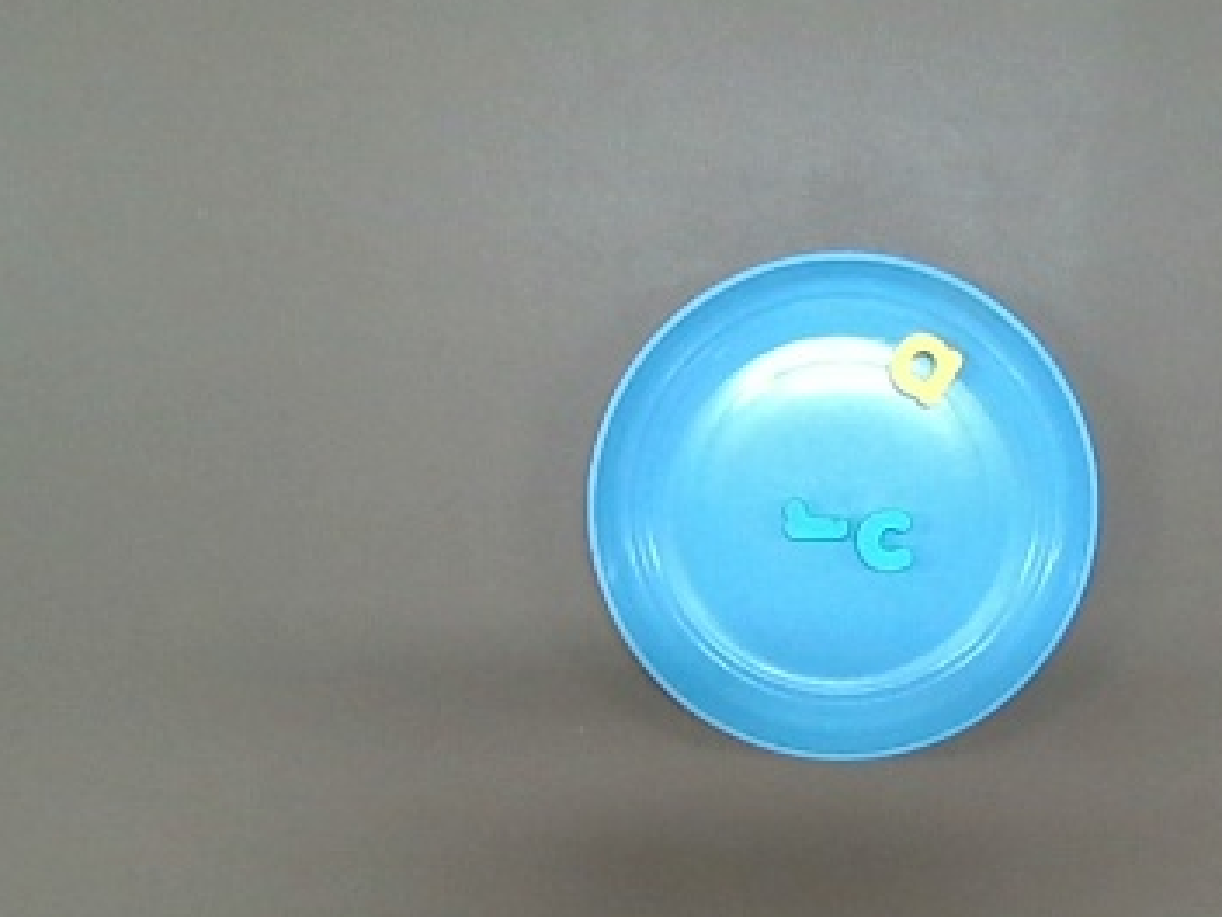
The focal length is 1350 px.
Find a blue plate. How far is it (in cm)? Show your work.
Pixel: (838, 474)
Edge pixels: (588, 507), (1095, 507)
Span in the image = 1095 − 588 = 507 px
True span ≈ 19.6 cm
Distance from the camera = focal length × true span ÷ span in the image = 1350 × 19.6 ÷ 507 = 52.2 cm
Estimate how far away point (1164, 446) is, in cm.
54.0
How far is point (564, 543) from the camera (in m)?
0.548
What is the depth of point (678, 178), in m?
0.528
